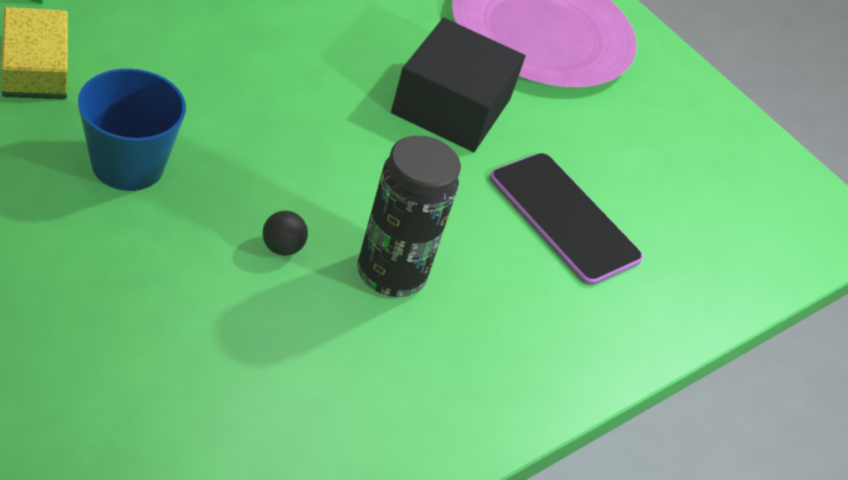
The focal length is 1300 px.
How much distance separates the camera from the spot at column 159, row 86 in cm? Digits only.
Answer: 115.7
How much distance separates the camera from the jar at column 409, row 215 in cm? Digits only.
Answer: 105.8
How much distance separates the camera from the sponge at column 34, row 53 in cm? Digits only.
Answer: 119.6
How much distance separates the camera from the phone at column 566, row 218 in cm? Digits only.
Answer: 124.3
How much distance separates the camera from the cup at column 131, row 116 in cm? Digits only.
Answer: 117.9
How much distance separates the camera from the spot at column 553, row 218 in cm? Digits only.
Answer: 123.9
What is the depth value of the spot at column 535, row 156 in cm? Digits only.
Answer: 129.4
